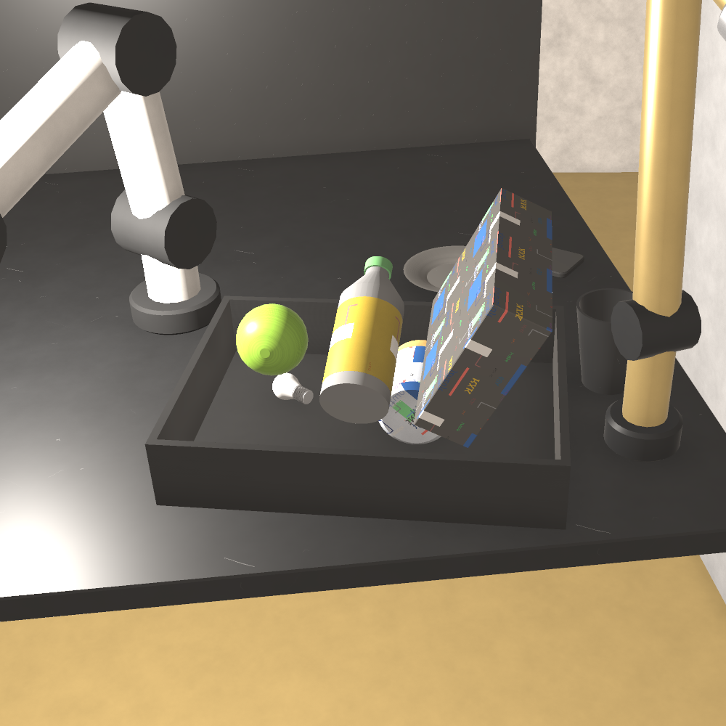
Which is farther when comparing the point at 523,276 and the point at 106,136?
the point at 106,136

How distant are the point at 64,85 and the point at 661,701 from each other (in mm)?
1307

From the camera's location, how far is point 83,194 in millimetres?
1736

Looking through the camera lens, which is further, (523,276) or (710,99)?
(710,99)

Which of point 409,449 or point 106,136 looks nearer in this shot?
point 409,449

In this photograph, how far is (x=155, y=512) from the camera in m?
1.02

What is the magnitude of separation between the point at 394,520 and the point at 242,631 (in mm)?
959

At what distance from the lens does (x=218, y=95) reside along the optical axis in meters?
1.78

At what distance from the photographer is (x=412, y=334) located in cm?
122.5

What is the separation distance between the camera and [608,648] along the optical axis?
1792mm

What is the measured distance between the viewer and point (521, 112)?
1842 mm

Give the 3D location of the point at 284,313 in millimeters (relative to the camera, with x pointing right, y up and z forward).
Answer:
(-86, 55, 1140)

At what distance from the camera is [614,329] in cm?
102.6

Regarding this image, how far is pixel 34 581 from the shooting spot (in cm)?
94.6

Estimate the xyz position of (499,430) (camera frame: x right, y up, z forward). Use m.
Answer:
(0.146, -0.072, 1.109)

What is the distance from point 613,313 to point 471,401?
17.6cm

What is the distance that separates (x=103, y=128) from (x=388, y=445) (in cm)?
97.3
